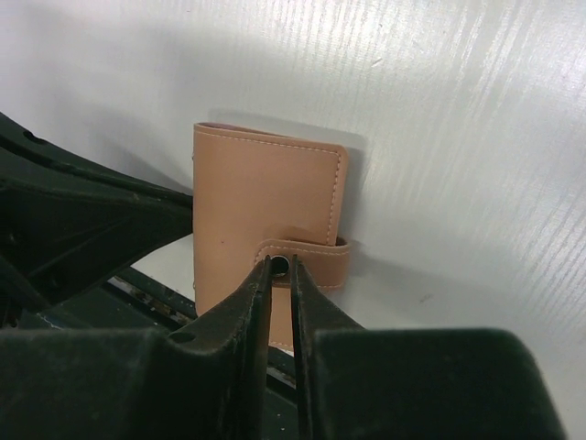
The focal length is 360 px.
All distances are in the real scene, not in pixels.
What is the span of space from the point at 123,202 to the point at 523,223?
16.7cm

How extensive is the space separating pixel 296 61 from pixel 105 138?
133 millimetres

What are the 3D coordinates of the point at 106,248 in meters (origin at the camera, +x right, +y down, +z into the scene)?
(-0.090, 0.013, 0.171)

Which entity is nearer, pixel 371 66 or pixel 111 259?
pixel 371 66

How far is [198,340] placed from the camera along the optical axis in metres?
0.073

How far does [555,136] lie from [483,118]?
0.024 meters

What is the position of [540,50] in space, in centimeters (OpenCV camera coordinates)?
(8.2, -5.7, 11.9)

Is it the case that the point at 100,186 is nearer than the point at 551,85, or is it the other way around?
the point at 551,85

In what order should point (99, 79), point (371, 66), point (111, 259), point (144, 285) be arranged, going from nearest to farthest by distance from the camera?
point (371, 66) < point (111, 259) < point (99, 79) < point (144, 285)

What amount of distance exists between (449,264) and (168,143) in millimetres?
156

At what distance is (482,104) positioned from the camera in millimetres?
131

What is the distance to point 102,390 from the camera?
31 mm

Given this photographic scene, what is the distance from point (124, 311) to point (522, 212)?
0.256m

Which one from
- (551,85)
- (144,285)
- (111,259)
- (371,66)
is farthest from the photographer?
(144,285)

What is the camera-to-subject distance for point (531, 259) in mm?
138

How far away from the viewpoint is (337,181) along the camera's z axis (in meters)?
0.148

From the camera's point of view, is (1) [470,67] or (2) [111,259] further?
(2) [111,259]

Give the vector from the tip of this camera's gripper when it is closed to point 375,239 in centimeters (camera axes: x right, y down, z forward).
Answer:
(4.2, -1.2, 1.4)

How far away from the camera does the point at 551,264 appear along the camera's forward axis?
136 millimetres

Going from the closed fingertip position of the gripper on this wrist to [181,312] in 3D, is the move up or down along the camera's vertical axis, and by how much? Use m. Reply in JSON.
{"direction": "down", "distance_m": 0.041}

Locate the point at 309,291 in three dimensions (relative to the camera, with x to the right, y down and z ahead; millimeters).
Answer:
(4, 21, 109)

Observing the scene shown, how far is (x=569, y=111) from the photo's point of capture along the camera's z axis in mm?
121

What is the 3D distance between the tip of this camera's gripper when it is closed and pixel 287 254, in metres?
0.014

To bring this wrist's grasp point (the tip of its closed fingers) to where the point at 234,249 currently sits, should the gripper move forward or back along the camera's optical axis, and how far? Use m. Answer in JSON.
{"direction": "forward", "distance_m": 0.023}

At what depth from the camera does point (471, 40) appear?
0.416ft

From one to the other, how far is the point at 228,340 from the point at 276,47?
132mm

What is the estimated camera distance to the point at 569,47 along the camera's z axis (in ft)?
0.381
